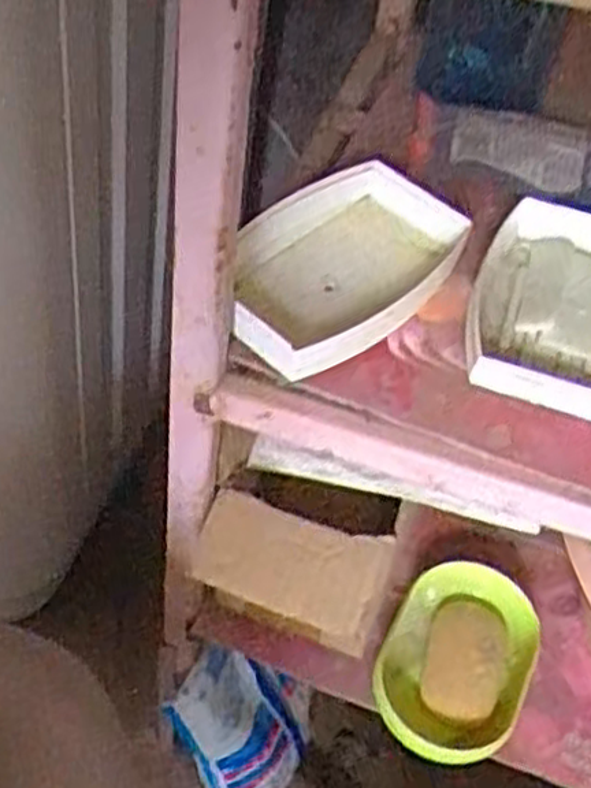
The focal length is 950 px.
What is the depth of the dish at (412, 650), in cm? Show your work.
Edge pixels: (455, 560), (455, 766)
True size ≈ 11.0 cm
Size in the image = 766 − 560 = 206 px
Distance = focal length × true size / size in the image = 950 × 11.0 / 206 = 50.7 cm
